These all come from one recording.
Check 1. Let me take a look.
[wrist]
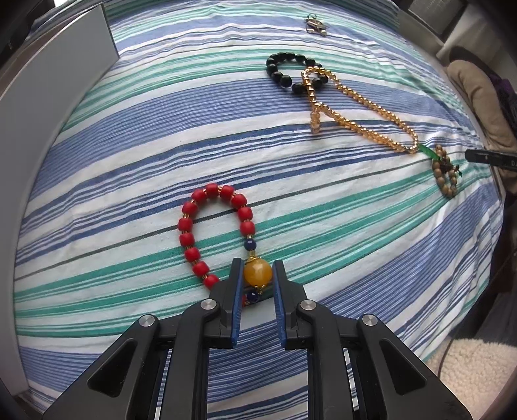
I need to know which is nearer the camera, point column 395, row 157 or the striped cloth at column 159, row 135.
the striped cloth at column 159, row 135
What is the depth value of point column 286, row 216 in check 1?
approximately 134 millimetres
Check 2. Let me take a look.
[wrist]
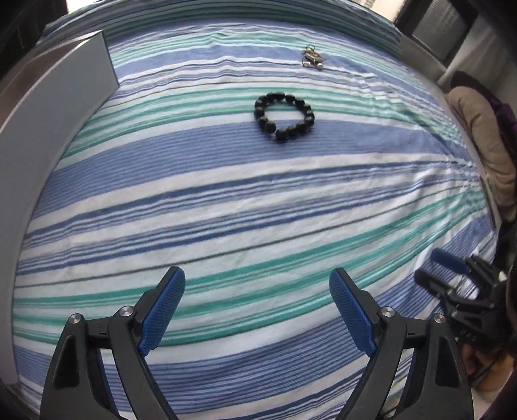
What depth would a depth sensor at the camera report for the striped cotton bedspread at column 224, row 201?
approximately 159 millimetres
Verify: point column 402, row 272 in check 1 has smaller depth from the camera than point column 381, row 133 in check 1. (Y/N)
Y
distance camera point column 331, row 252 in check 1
approximately 132 millimetres
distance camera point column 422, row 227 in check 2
approximately 189 millimetres
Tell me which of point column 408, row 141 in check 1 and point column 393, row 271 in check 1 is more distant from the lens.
point column 408, row 141 in check 1
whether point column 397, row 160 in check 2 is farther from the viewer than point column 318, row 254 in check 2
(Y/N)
Y
